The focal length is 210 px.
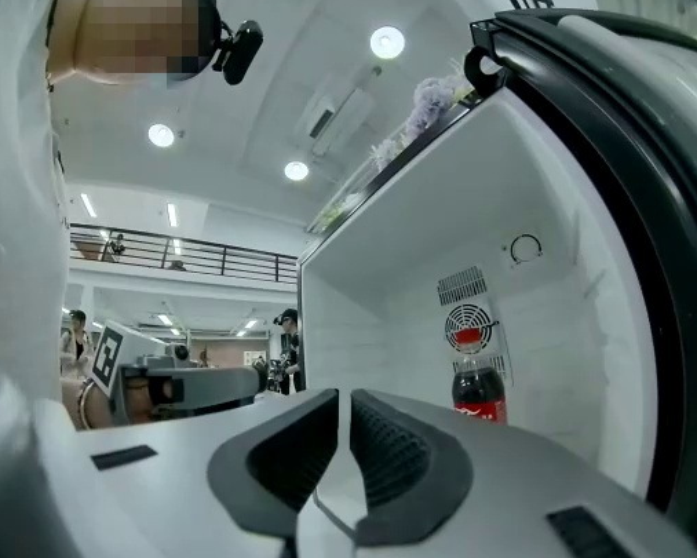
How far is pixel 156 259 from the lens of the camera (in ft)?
10.558

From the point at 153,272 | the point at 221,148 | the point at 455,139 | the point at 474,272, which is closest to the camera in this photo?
the point at 455,139

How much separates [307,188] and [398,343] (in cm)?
510.7

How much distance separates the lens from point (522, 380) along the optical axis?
232 mm

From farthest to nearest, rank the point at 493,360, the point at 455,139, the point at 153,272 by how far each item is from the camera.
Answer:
1. the point at 153,272
2. the point at 493,360
3. the point at 455,139

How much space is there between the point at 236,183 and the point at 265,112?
170.4 centimetres

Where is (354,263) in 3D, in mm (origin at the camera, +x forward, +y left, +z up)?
(363, -11, 27)

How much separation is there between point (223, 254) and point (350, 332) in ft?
15.142

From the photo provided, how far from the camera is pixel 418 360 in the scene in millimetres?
385

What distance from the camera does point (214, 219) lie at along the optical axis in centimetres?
421.2

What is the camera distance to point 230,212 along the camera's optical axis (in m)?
4.443

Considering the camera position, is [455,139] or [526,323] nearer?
[455,139]

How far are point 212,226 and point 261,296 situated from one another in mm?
1985

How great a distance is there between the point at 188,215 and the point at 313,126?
327.7cm

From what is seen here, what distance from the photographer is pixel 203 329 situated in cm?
462.3

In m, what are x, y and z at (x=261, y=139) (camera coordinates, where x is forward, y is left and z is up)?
(3.664, 1.778, 2.867)

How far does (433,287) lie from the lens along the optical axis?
0.383 m

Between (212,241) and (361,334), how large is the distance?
16.049ft

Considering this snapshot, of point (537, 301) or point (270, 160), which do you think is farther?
point (270, 160)

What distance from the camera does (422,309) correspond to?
1.304 feet

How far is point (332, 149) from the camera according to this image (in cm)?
397.1

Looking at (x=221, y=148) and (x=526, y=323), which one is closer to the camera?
(x=526, y=323)

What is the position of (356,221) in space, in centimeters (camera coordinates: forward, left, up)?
(26.5, -1.0, 7.5)
